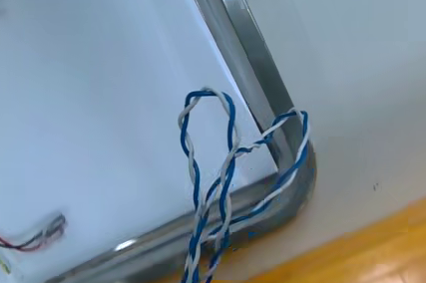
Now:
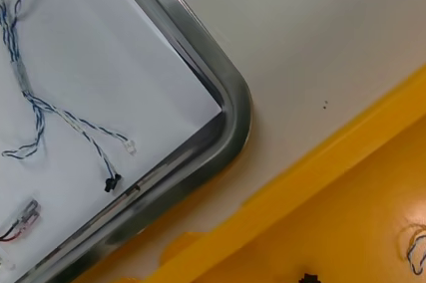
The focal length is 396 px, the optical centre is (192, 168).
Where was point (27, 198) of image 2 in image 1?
[55, 212]
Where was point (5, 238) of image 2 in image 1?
[23, 248]
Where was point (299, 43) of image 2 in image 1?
[365, 122]
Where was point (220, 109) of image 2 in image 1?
[277, 169]
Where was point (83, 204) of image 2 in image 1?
[112, 231]
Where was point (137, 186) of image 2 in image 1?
[173, 225]
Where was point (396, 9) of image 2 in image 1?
out of view
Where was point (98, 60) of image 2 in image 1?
[163, 92]
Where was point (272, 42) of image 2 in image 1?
[339, 115]
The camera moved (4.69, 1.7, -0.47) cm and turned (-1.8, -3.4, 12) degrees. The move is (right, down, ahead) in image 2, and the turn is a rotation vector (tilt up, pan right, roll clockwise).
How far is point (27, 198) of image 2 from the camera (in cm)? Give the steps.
In image 1: (55, 212)
Lens distortion: small
With the camera's turn undone = (55, 212) rotated by (1.8, 3.4, -12) degrees = (92, 223)
Shift in x = 92 - 27 = 65 px
Pixels from centre = 92 - 192 = -100 px
Depth = (focal length * move right - pixels from centre * move ahead) / shift = (396 * 4.69 - (-100) * (-0.47)) / 65 = (1857.24 - 47) / 65 = 1810.24 / 65 = 27.8 cm
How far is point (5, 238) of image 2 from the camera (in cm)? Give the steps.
In image 1: (23, 248)
Lens distortion: small
With the camera's turn undone = (23, 248) rotated by (1.8, 3.4, -12) degrees = (69, 264)
Shift in x = 69 - 5 = 64 px
Pixels from centre = 69 - 192 = -123 px
Depth = (focal length * move right - pixels from centre * move ahead) / shift = (396 * 4.69 - (-123) * (-0.47)) / 64 = (1857.24 - 57.81) / 64 = 1799.43 / 64 = 28.1 cm
